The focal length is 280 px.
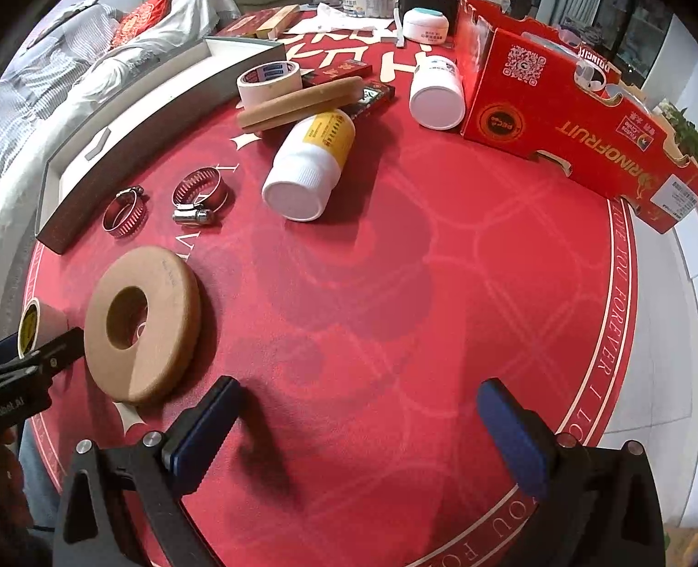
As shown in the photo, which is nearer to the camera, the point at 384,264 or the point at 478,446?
the point at 478,446

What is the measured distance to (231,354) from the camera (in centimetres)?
11.8

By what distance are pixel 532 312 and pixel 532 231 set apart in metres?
0.053

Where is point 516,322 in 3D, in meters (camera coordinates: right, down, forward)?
(0.082, 0.018, 0.120)

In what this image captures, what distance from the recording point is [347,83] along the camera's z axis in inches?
5.04

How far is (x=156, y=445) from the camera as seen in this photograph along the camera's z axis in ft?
0.195

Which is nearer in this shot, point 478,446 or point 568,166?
point 478,446

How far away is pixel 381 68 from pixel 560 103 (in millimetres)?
185

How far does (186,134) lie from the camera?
192 millimetres

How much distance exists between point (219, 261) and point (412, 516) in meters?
0.153

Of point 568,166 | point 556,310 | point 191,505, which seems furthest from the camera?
point 568,166

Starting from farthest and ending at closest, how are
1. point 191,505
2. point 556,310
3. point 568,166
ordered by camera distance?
point 568,166 → point 556,310 → point 191,505

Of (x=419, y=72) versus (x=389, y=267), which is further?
(x=419, y=72)

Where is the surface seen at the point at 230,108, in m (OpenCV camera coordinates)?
(-0.107, -0.160, 0.204)

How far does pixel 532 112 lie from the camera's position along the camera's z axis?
0.425 feet

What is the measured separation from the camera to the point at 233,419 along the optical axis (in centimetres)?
9.6

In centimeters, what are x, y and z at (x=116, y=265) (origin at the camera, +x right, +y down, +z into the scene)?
(-13.3, -1.3, 12.1)

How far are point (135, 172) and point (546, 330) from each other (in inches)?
12.47

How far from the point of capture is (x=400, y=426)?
0.104 m

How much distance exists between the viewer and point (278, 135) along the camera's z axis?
179 millimetres

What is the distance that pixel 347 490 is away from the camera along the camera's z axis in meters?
0.093

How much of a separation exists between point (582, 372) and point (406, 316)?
0.105m

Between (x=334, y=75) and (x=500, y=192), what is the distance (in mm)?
172
